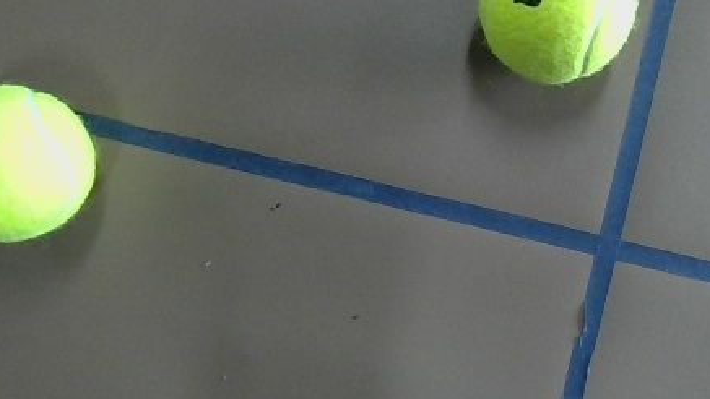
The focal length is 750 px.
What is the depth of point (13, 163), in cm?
30.3
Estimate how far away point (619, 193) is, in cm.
36.3
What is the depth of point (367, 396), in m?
0.357
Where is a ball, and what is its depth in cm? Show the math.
Position in the image: (17, 151)
Opposite edges: (17, 86), (17, 240)
Apparent size = 240 − 86 = 154 px
Actual size ≈ 6.5 cm
Distance from the camera = focal length × actual size ÷ apparent size = 750 × 6.5 ÷ 154 = 31.7 cm
